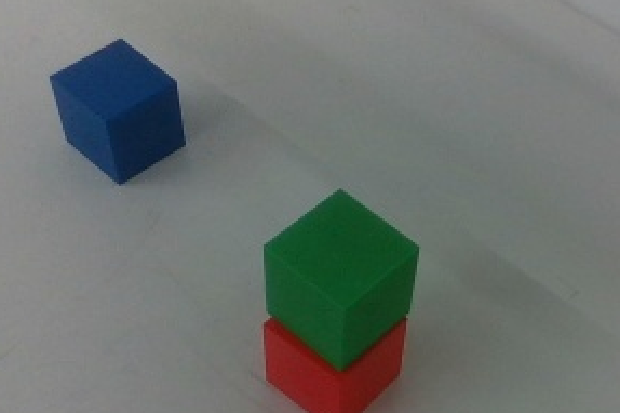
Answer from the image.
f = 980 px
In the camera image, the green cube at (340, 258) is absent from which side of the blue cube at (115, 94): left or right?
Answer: left
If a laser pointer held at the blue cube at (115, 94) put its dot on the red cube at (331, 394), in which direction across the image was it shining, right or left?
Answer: right
